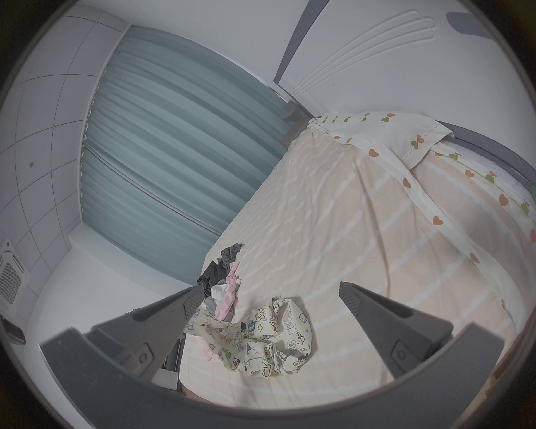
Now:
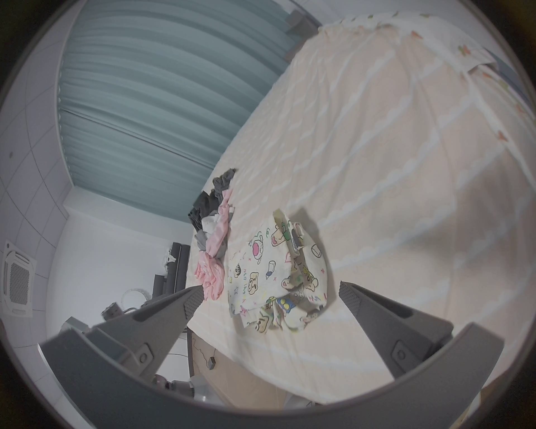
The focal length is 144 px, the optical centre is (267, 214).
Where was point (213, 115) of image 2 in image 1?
[222, 190]
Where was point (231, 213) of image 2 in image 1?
[238, 284]
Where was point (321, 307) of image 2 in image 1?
[307, 354]
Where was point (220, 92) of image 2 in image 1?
[229, 171]
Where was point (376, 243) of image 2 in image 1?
[339, 311]
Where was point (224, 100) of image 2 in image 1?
[232, 178]
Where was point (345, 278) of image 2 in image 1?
[323, 334]
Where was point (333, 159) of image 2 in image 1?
[314, 253]
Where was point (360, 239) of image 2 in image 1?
[330, 309]
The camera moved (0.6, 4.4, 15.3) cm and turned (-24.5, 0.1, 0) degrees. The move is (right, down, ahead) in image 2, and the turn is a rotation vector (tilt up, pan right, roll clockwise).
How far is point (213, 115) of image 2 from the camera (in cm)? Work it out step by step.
Same point in image 1: (222, 190)
Lens distortion: too large to triangulate
Depth ≈ 117.4 cm
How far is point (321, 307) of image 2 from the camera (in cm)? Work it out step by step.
Same point in image 1: (307, 354)
Lens distortion: too large to triangulate
Depth ≈ 18.5 cm
